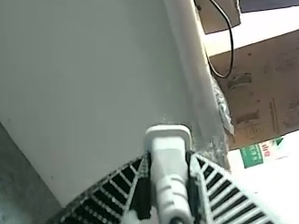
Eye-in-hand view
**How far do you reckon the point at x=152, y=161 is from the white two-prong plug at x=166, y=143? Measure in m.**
0.009 m

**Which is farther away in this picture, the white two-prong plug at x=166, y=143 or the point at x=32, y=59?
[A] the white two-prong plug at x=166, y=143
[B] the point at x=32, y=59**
[B]

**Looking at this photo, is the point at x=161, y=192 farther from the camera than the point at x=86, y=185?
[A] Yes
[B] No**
[B]

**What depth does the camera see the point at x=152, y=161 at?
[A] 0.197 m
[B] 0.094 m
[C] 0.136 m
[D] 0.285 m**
[C]

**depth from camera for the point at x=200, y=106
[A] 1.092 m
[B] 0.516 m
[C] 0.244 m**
[B]

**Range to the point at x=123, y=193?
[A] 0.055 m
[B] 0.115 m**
[B]

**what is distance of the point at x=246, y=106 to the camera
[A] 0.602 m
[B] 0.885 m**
[A]

